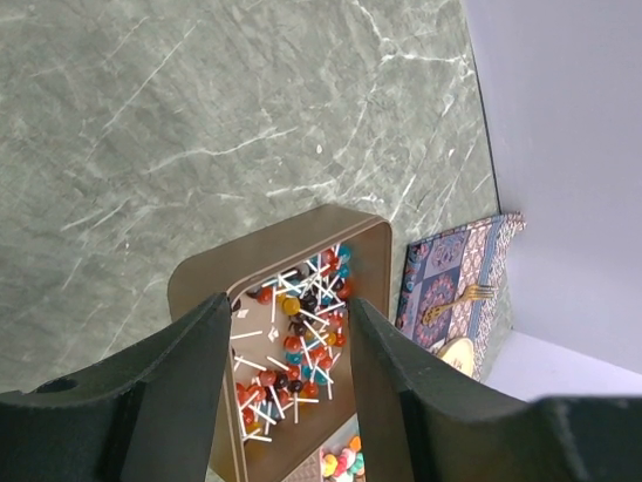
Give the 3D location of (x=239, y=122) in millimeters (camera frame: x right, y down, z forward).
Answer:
(-56, -81, 314)

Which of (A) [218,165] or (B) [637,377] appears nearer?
(A) [218,165]

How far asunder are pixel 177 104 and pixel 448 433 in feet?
0.880

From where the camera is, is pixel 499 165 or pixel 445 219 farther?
pixel 499 165

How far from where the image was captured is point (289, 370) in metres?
0.406

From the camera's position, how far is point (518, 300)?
96.9cm

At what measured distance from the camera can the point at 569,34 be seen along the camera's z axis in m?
0.498

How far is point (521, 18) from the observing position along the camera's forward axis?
0.511m

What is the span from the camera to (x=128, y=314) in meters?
0.281

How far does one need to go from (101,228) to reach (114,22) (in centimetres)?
10.9

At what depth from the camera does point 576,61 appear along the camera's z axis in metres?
0.519

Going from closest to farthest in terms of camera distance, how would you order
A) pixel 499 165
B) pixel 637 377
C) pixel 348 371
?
pixel 348 371 < pixel 499 165 < pixel 637 377

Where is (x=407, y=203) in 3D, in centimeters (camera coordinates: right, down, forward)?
(9.7, -4.2, 52.2)

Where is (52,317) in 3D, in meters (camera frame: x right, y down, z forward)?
(-0.148, 0.042, 0.245)

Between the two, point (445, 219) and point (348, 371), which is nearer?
point (348, 371)

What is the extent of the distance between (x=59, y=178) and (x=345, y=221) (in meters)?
0.201

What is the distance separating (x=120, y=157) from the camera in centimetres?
25.5

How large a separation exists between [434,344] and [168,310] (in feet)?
1.576

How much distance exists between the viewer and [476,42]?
1.845 ft

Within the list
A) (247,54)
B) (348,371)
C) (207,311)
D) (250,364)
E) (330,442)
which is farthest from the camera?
(330,442)

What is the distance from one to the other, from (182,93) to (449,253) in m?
0.464

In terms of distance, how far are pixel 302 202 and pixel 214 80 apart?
0.416 feet

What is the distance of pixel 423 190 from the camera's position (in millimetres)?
546
